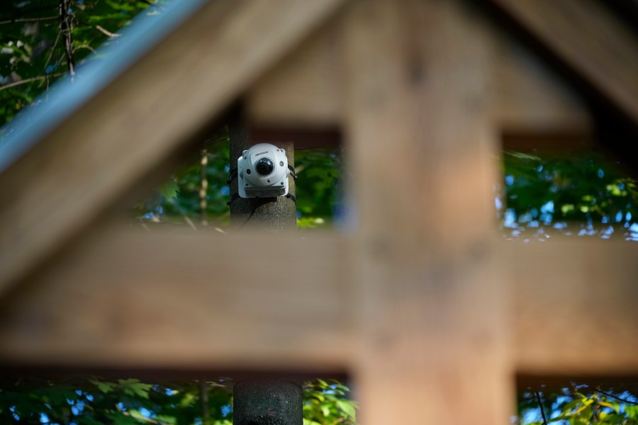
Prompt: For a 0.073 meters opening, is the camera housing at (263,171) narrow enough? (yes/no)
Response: No

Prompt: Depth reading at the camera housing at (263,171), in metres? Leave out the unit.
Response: 3.12

